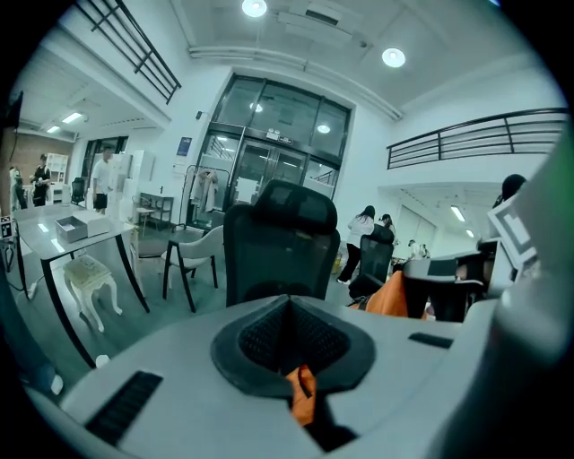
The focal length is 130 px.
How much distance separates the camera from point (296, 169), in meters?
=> ~3.24 m.
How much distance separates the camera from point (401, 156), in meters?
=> ~2.72 m.
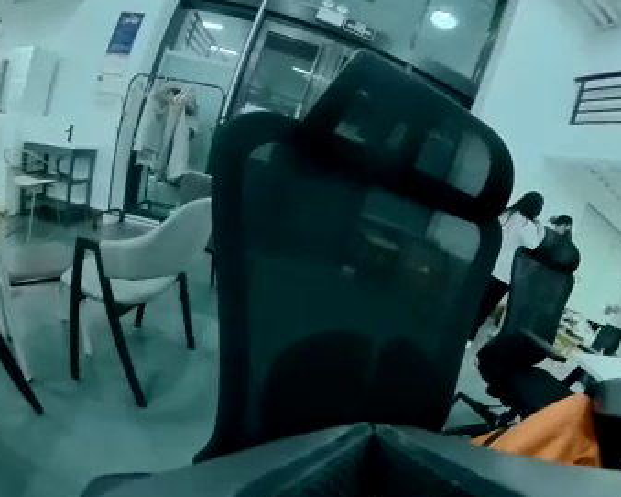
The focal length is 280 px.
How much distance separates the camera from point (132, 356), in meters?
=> ~1.20 m.
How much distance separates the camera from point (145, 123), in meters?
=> ~2.47 m.
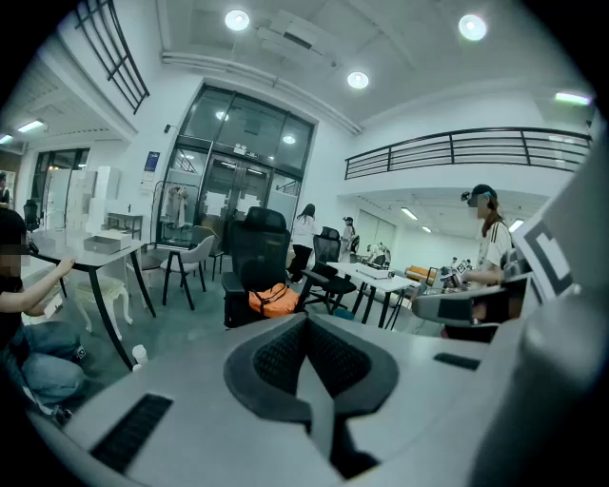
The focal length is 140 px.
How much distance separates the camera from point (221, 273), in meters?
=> ~2.36 m.
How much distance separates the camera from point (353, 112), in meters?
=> ~3.45 m.
